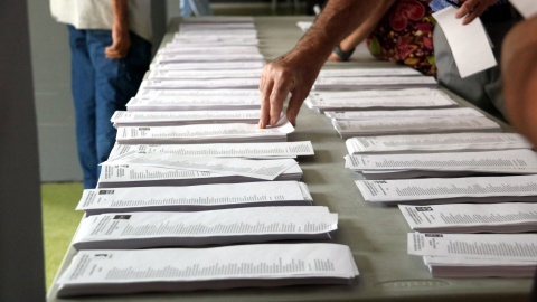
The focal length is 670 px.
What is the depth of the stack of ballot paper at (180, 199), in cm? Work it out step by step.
Edge pixels: (78, 202), (310, 191)
True size ≈ 34.1 cm
Size in pixels = sqrt((310 - 78)^2 + (202 - 191)^2) = 232 px
Distance from the camera = focal length * true size / size in pixels = 670 * 34.1 / 232 = 98.5 cm
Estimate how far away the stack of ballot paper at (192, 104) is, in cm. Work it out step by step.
Edge pixels: (127, 104), (260, 102)
True size ≈ 31.4 cm
Size in pixels = sqrt((260 - 127)^2 + (104 - 102)^2) = 133 px
Distance from the camera = focal length * true size / size in pixels = 670 * 31.4 / 133 = 158.2 cm
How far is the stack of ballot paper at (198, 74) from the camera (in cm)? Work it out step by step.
Edge pixels: (148, 76), (262, 73)
True size ≈ 32.4 cm
Size in pixels = sqrt((262 - 148)^2 + (76 - 73)^2) = 114 px
Distance from the camera = focal length * true size / size in pixels = 670 * 32.4 / 114 = 190.4 cm
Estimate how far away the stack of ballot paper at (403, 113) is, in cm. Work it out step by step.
Edge pixels: (326, 115), (479, 111)
True size ≈ 34.6 cm
Size in pixels = sqrt((479 - 326)^2 + (115 - 111)^2) = 153 px
Distance from the camera = focal length * true size / size in pixels = 670 * 34.6 / 153 = 151.5 cm
